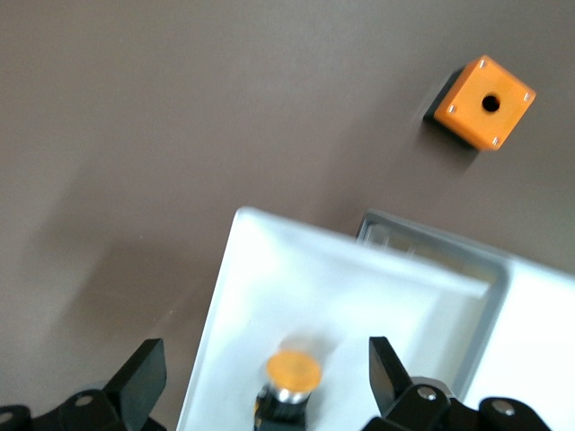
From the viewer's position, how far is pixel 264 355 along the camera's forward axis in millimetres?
261

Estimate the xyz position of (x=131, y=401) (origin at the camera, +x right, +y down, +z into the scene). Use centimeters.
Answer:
(-5.4, 6.3, 11.8)

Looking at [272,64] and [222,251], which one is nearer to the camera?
[272,64]

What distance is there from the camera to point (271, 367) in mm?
255

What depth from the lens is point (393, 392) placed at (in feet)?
0.372

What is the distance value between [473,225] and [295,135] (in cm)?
26.9

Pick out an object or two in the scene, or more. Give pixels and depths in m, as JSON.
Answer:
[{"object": "drawer floor", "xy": [269, 278], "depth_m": 0.252}, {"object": "button", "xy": [295, 373], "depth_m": 0.251}]

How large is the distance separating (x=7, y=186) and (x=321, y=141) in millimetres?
397

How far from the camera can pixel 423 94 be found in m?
0.438

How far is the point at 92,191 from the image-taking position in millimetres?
436

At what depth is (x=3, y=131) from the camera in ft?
1.378

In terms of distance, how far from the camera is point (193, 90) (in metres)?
0.426

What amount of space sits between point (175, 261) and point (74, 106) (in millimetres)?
228

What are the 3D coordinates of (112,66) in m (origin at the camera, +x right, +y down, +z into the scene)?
(-0.214, -0.182, 0.417)

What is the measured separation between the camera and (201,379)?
10.17 inches

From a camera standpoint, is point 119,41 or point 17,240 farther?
point 17,240

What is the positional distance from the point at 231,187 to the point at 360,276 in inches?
9.55

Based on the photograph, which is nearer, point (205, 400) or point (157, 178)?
point (205, 400)
